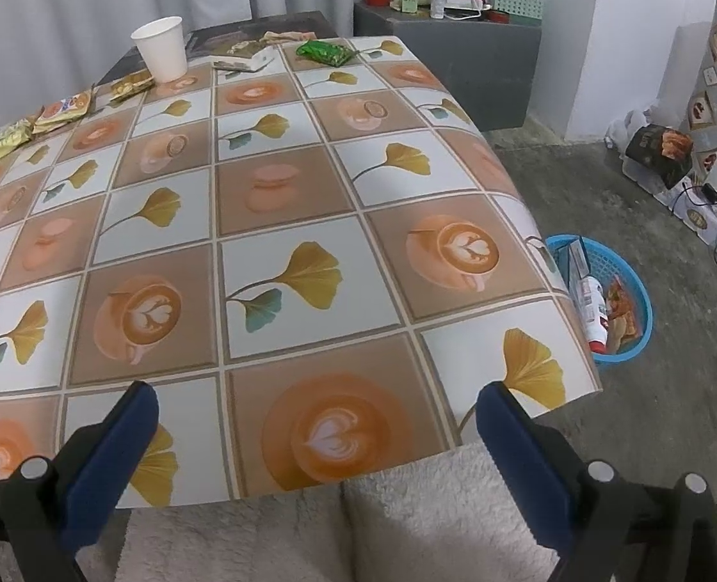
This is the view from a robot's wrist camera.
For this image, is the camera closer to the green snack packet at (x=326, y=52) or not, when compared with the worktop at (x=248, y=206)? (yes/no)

No.

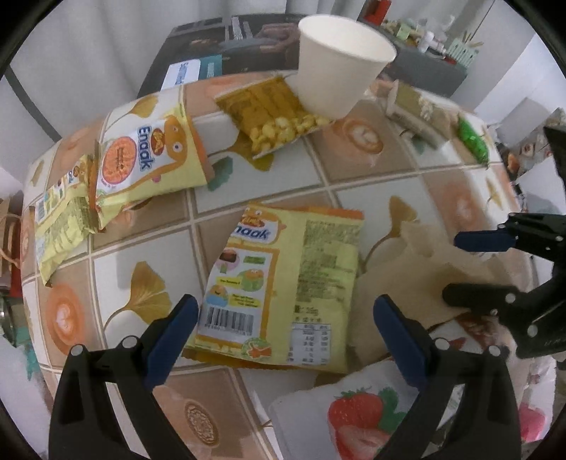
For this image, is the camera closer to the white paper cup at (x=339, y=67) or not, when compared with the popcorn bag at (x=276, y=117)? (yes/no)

Yes.

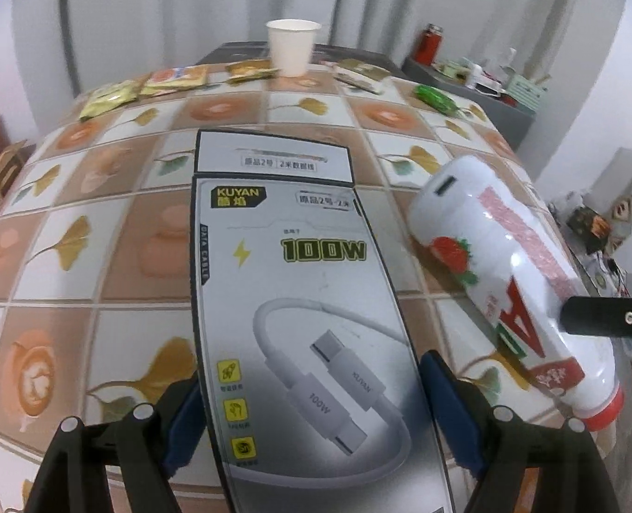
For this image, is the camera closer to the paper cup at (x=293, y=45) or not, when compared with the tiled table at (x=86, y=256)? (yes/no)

No.

